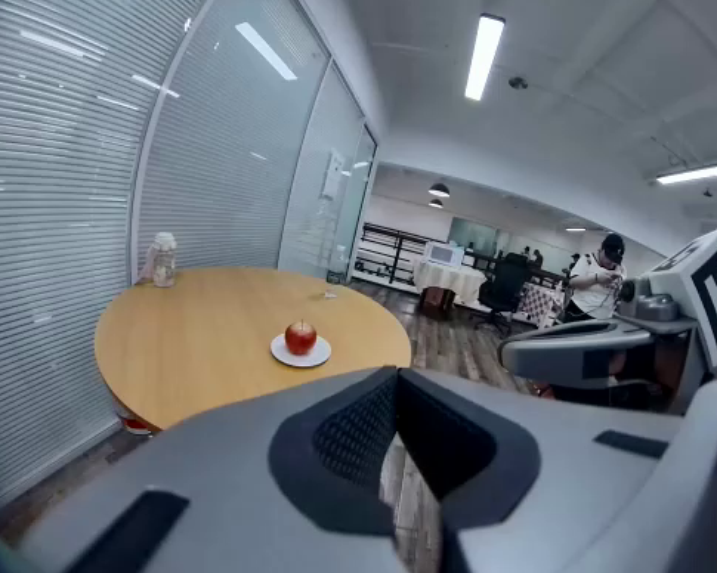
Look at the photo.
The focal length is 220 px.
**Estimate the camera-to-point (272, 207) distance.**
4.9 ft.

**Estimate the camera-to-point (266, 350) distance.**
1.8 ft.

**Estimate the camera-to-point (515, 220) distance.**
13.2 ft.

